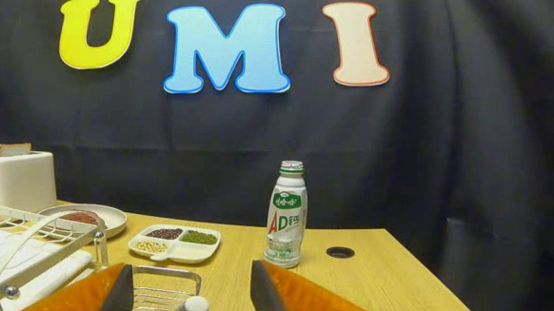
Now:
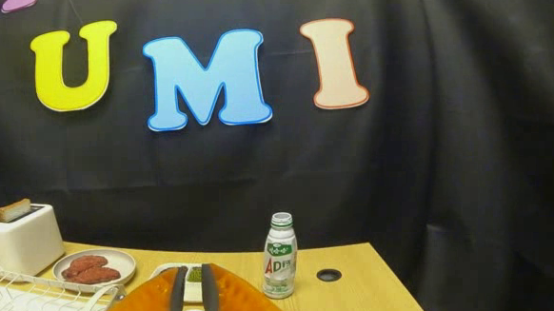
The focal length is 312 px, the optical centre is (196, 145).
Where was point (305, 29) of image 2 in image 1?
[327, 9]
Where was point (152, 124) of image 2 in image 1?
[168, 85]
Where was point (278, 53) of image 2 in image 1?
[300, 29]
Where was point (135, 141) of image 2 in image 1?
[149, 102]
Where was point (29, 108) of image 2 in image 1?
[49, 66]
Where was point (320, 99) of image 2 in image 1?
[339, 75]
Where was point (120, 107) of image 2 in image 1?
[138, 69]
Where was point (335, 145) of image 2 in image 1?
[354, 123]
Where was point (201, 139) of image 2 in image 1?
[216, 105]
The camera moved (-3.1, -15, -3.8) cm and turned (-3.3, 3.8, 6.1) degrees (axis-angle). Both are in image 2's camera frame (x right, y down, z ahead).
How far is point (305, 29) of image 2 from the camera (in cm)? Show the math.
Same point in image 1: (327, 9)
Lens distortion: too large to triangulate
Depth by eye ≈ 78.1 cm
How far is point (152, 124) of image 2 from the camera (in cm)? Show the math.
Same point in image 1: (168, 85)
Lens distortion: too large to triangulate
Depth by eye ≈ 84.8 cm
